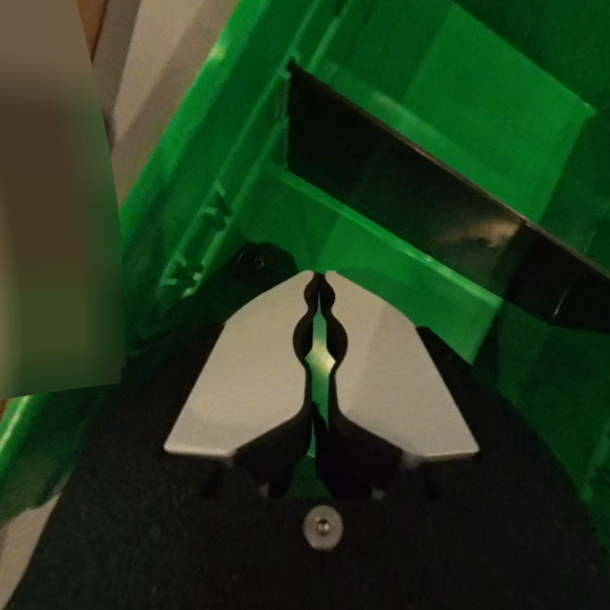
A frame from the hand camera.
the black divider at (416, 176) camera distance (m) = 0.118
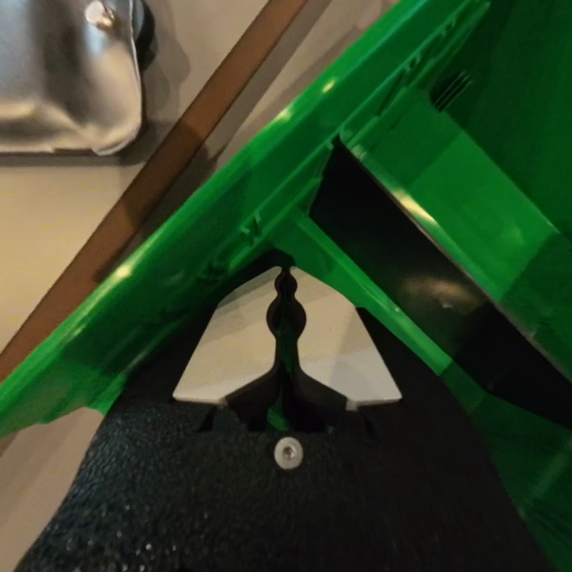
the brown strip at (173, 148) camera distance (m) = 0.137
